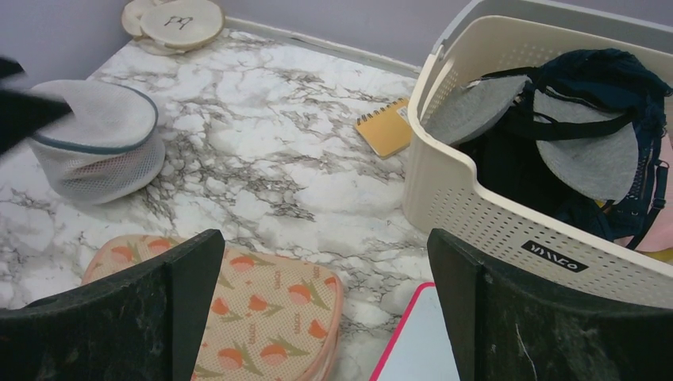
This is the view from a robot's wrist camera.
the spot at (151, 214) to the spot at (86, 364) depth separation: 43.6cm.
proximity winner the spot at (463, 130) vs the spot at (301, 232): The spot at (463, 130).
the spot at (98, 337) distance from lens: 7.1cm.
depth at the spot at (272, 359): 37.0cm.
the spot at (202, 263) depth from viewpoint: 12.6cm.
